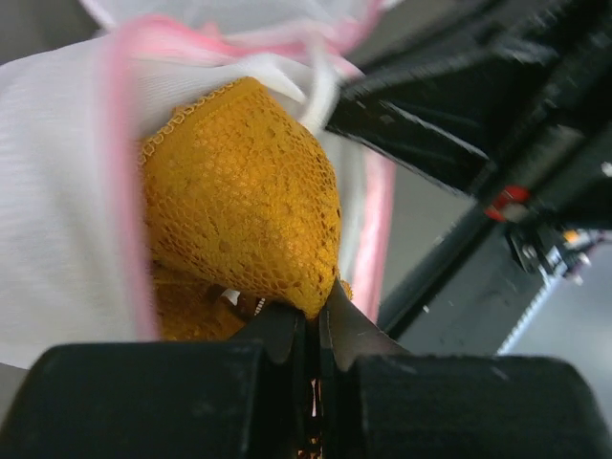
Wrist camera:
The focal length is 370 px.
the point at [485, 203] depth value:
6 inches
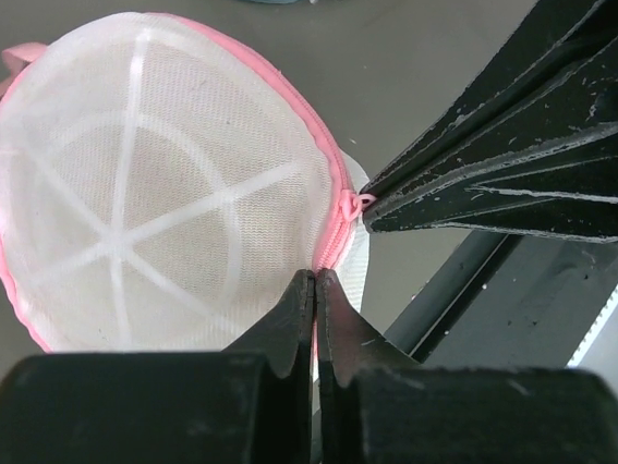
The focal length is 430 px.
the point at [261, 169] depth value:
5 inches
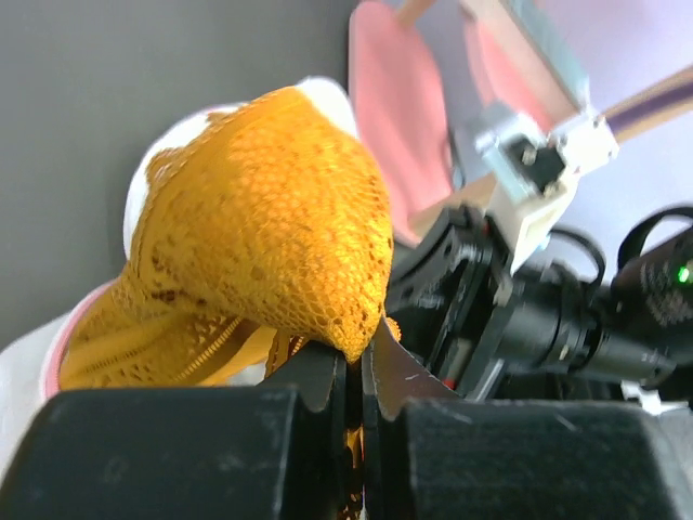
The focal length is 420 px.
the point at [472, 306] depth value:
8 inches
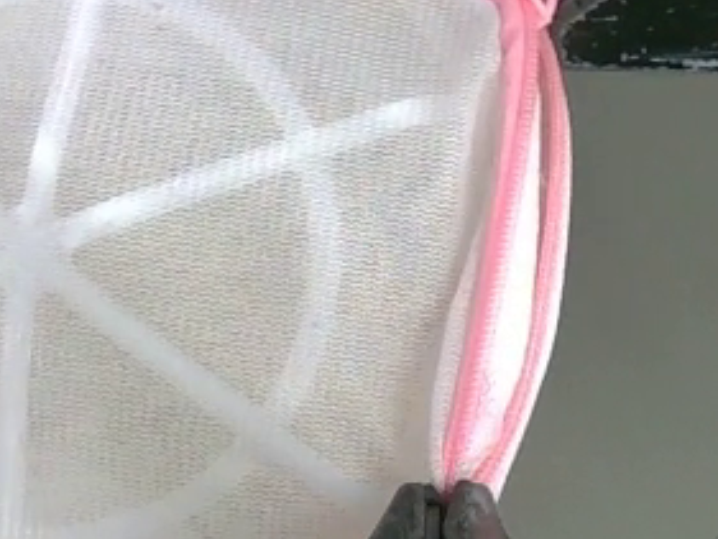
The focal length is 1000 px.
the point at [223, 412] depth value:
6 inches
